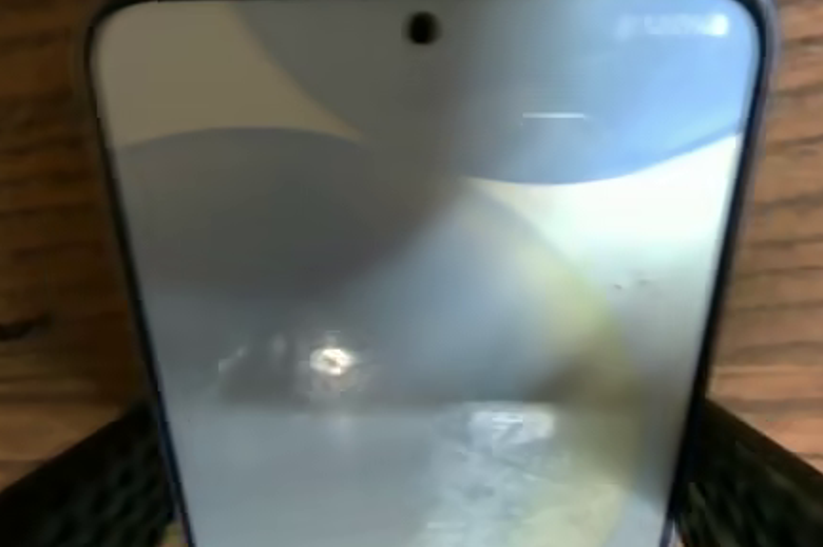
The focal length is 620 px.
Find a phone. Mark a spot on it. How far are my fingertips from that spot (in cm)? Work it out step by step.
Where the fingertips would meet: at (397, 435), depth ≈ 9.5 cm
Phone: at (428, 156), depth ≈ 6.9 cm
Forward = object depth - fingertip depth = 6.9 - 9.5 = -2.6 cm
Right of the fingertips ≈ 0.4 cm
Down from the fingertips ≈ -4.0 cm
Straight-line distance = sqrt(forward^2 + right^2 + down^2) = sqrt((-2.6)^2 + 0.4^2 + (-4.0)^2) = 4.8 cm
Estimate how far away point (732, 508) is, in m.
0.07
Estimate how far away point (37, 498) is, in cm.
6.4
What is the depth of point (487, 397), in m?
0.08
